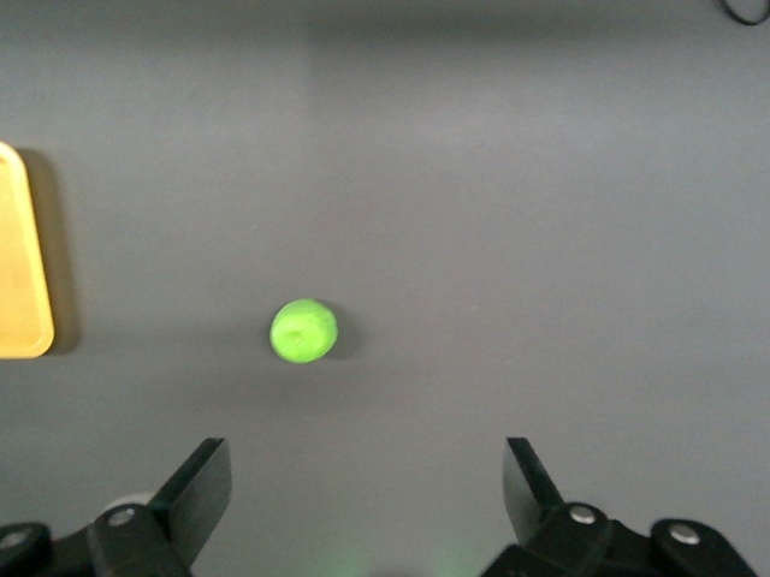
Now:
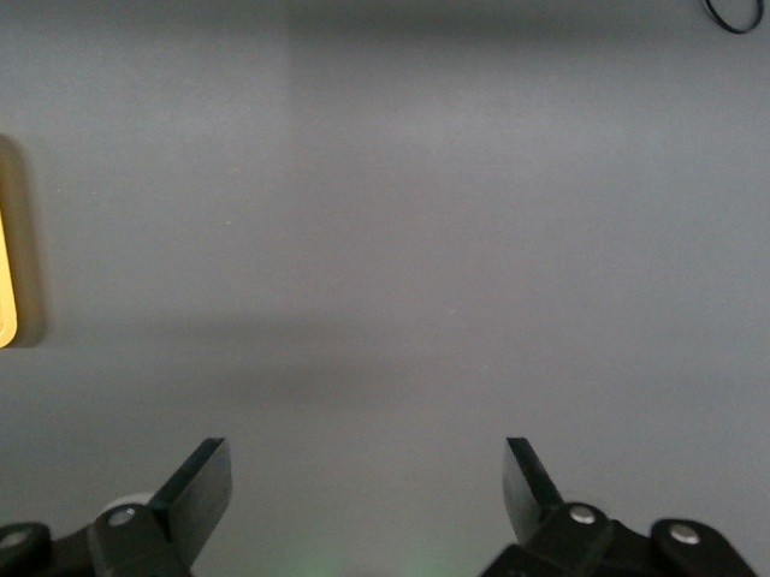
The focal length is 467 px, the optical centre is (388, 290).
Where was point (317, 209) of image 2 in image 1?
[340, 212]
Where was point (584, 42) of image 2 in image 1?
[597, 40]
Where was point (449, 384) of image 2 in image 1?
[473, 378]
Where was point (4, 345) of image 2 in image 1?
[41, 354]
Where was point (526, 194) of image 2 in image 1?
[544, 190]
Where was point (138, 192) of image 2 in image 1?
[166, 201]
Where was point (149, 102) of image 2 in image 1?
[175, 113]
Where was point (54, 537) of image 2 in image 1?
on the gripper
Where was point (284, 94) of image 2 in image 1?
[305, 101]
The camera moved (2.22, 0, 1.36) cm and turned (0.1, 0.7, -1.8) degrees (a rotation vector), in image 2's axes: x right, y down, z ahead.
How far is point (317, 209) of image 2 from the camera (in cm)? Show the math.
Same point in image 1: (340, 212)
Lens distortion: small
Corrected for the turn = (340, 212) rotated by (-0.1, -0.7, 1.8) degrees = (337, 211)
Shift in x = 337 - 317 = 20 px
Pixels from centre = 337 - 388 = -51 px
Depth = (focal length * move right - pixels from centre * move ahead) / shift = (467 * 2.22 - (-51) * 1.36) / 20 = (1036.74 - (-69.36)) / 20 = 1106.1 / 20 = 55.3 cm
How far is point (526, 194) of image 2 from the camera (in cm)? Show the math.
Same point in image 1: (544, 190)
Lens distortion: small
Corrected for the turn = (544, 190) rotated by (-0.1, -0.7, 1.8) degrees = (541, 196)
Shift in x = 541 - 526 = 15 px
Pixels from centre = 541 - 388 = 153 px
Depth = (focal length * move right - pixels from centre * move ahead) / shift = (467 * 2.22 - 153 * 1.36) / 15 = (1036.74 - 208.08) / 15 = 828.66 / 15 = 55.2 cm
